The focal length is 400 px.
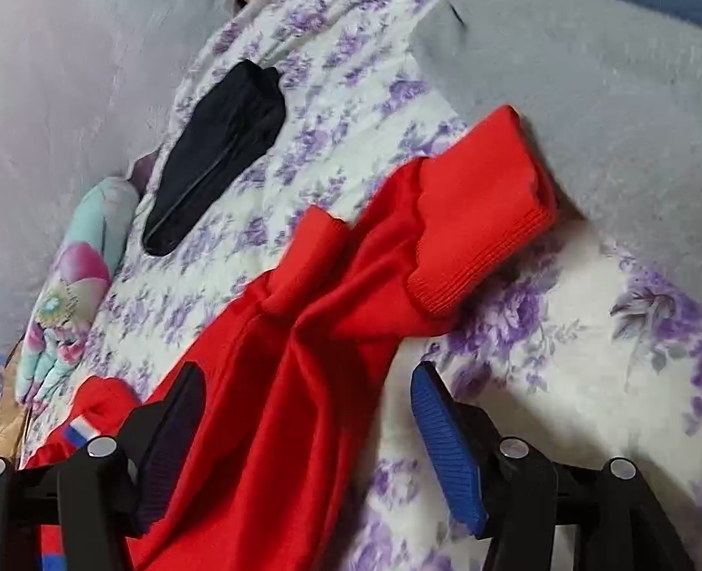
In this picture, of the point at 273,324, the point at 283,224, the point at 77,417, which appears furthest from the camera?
the point at 77,417

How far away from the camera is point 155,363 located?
1.093 feet

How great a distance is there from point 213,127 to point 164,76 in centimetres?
30.0

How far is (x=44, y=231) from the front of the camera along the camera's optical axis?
814 mm

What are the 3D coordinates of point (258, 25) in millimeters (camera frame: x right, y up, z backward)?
(-139, 418, -530)

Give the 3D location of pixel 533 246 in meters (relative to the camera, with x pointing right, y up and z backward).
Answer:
(0.067, 0.013, -0.134)

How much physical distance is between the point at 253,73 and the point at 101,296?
453 mm

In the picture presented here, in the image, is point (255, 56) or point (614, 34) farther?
point (255, 56)

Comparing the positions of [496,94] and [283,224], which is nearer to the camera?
[496,94]

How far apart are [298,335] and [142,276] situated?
0.466m

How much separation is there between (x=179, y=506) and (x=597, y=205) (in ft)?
0.732

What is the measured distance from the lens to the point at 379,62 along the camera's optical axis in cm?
30.7

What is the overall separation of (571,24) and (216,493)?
282mm

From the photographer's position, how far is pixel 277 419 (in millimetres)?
149

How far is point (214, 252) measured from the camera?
1.146 feet

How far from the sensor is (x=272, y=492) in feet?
0.451

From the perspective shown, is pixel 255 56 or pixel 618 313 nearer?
pixel 618 313

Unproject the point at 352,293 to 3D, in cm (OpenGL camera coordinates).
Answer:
(0.1, -0.3, -14.9)

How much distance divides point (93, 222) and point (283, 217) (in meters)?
0.606

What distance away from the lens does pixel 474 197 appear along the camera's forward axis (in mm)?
132

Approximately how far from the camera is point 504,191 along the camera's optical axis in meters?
0.120

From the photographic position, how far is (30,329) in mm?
537

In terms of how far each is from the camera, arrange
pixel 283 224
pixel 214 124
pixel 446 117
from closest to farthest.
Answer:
1. pixel 446 117
2. pixel 283 224
3. pixel 214 124
